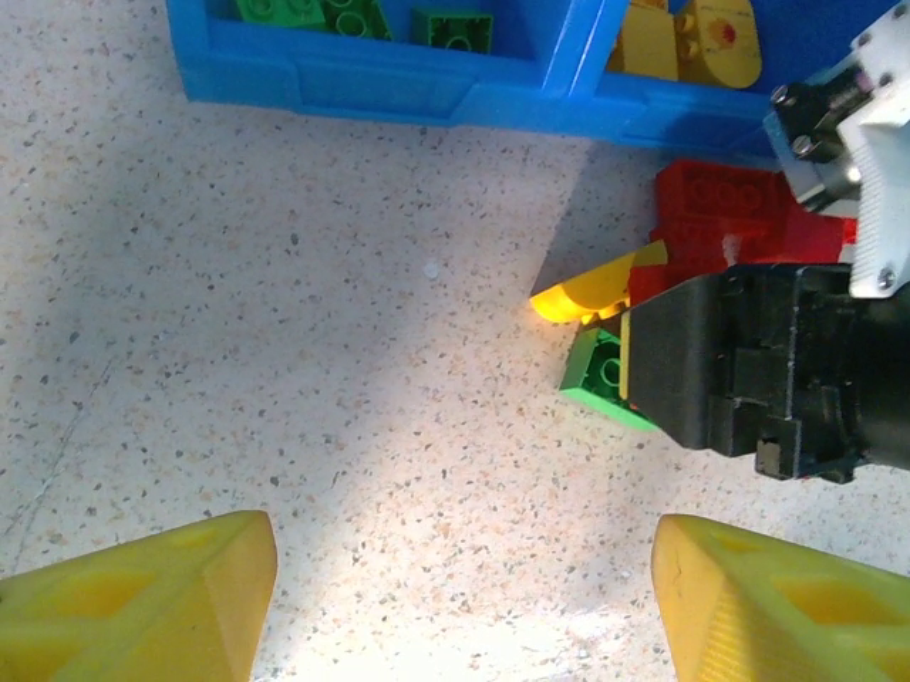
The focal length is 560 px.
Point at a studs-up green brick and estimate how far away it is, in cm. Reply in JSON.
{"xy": [452, 29], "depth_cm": 25.4}
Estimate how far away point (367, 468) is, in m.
0.24
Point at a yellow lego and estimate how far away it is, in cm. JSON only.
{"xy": [592, 294], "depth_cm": 25.0}
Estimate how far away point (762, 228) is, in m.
0.30
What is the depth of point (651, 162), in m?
0.31
